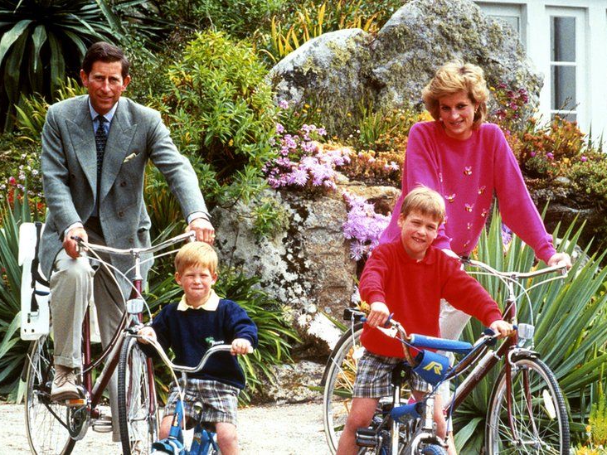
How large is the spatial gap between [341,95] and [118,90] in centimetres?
959

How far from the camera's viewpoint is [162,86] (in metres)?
16.4

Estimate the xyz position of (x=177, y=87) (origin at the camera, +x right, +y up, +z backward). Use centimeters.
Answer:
(-100, 111, -1522)

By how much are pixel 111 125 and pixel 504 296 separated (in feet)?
8.66

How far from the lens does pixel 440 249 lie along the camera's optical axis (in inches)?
281

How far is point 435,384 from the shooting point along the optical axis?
22.1 feet

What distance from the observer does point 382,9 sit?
68.0ft

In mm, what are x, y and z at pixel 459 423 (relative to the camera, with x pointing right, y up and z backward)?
(766, -960, -9426)

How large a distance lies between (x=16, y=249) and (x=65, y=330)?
497cm

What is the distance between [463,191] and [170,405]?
1734 millimetres

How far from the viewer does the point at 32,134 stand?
692 inches

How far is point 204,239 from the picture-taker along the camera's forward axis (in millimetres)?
7143

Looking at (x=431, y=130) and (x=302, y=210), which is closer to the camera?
(x=431, y=130)

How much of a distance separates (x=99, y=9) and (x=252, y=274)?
7513 mm

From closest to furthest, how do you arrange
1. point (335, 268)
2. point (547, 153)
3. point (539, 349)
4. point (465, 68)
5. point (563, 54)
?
point (465, 68) → point (539, 349) → point (335, 268) → point (547, 153) → point (563, 54)

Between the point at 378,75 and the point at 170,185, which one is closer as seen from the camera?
the point at 170,185

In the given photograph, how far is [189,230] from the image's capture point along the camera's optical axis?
23.4 feet

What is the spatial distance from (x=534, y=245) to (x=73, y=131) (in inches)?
78.6

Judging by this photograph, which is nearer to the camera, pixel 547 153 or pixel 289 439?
pixel 289 439

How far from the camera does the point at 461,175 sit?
7.84 meters

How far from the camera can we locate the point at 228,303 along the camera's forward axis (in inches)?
273

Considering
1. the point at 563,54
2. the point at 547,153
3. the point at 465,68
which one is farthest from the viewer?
the point at 563,54

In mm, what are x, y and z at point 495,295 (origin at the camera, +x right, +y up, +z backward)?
(965, -342, -9661)
